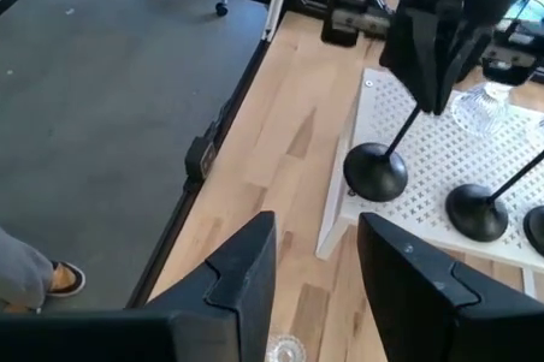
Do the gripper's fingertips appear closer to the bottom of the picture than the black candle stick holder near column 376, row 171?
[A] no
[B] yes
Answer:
[B]
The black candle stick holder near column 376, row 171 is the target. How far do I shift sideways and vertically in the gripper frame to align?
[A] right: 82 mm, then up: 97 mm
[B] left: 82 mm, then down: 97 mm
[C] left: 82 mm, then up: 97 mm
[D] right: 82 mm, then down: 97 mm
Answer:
[D]
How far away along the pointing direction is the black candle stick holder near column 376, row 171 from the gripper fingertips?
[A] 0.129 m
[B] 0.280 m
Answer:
[B]
